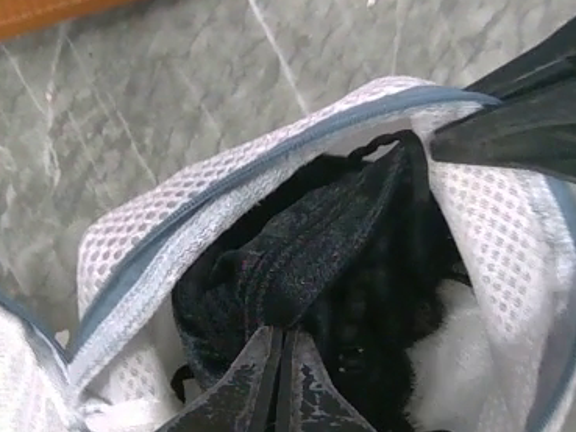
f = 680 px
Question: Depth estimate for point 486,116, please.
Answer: 17.4 cm

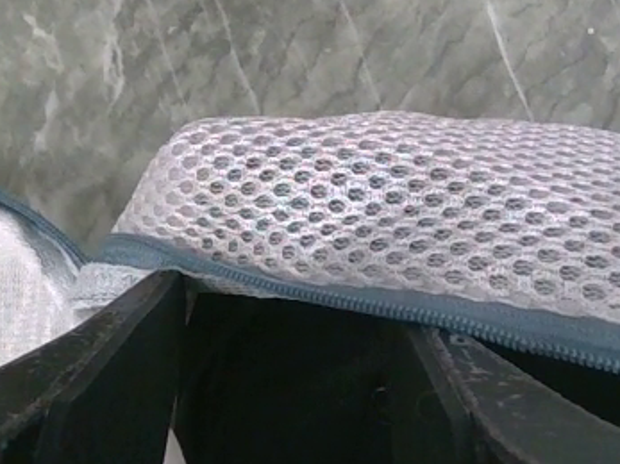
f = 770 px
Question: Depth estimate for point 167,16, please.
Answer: 22.4 cm

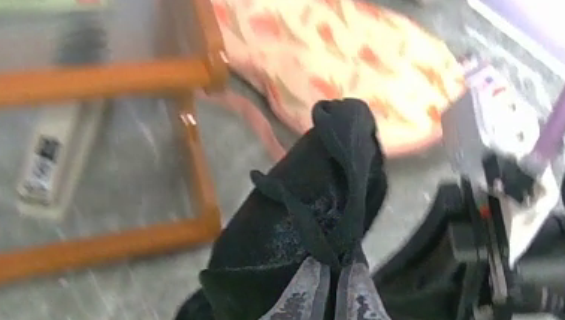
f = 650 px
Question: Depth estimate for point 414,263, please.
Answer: 35.7 cm

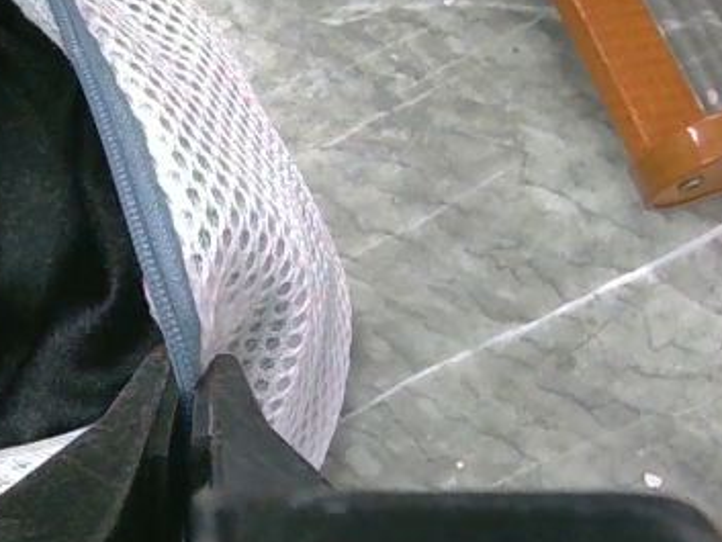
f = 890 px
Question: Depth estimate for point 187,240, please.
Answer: 12.9 cm

